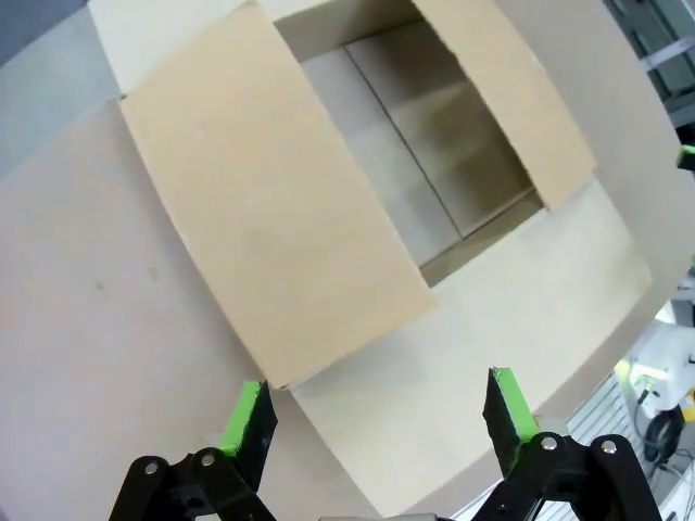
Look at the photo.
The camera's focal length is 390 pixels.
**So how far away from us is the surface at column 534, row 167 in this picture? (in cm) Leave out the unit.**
27.3

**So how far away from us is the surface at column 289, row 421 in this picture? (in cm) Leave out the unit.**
35.9

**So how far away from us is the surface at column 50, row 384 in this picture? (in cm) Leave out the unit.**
30.7

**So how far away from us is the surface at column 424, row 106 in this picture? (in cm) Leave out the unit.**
39.7

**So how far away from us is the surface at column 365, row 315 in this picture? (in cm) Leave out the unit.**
23.7

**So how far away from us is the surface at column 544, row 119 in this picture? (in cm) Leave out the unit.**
29.5

